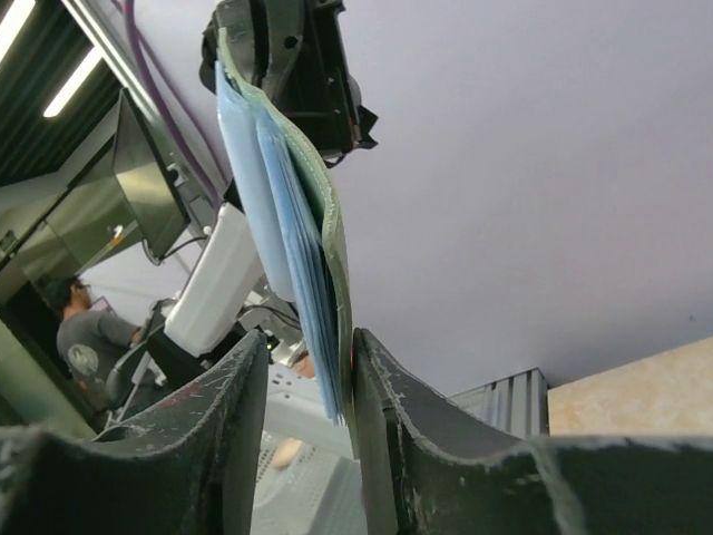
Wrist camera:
Prompt: Which is the far one, pixel (156, 23) or pixel (127, 373)?
Response: pixel (156, 23)

Prompt: Please report how much more distance separates the camera from pixel (7, 33) than from pixel (435, 321).
Response: 173.7 centimeters

Prompt: dist pixel (2, 226) to pixel (156, 23)?
Response: 479.3 centimeters

